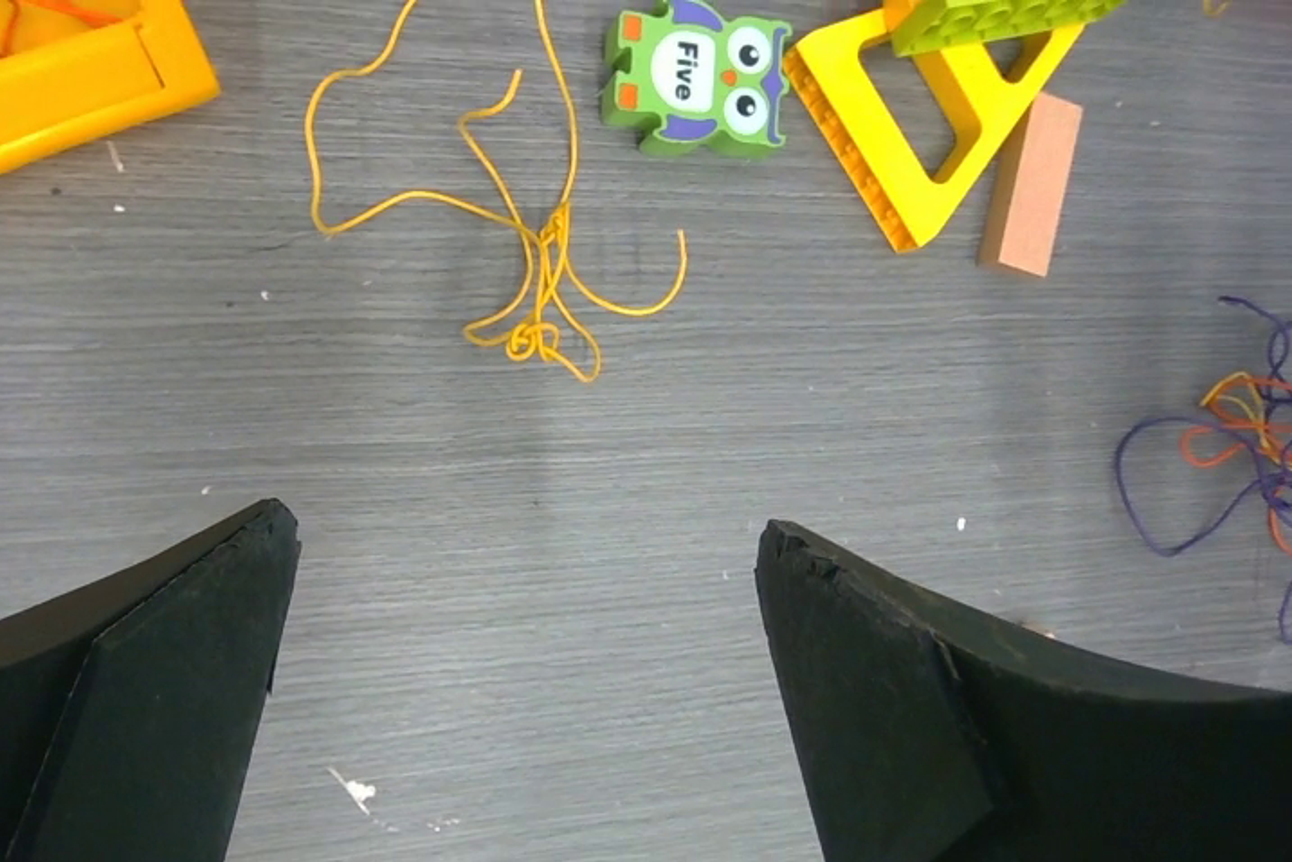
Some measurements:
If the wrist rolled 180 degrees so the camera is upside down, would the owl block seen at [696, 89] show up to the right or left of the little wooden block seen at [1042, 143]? right
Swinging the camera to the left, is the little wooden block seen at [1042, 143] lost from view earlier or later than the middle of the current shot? earlier
